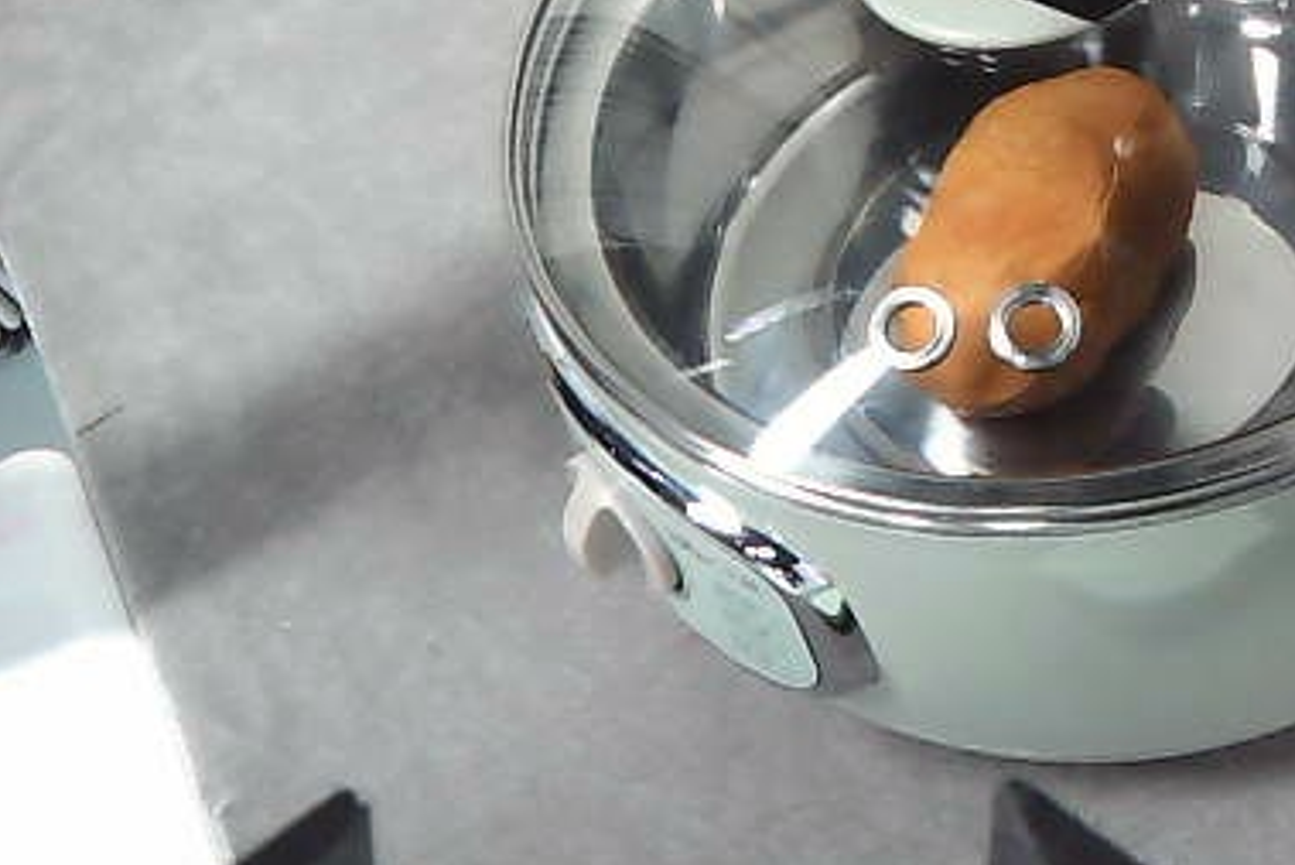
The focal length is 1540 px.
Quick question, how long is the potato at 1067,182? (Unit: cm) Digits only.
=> 9.0
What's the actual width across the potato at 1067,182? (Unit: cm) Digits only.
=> 5.8
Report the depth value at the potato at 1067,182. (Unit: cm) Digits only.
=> 35.0
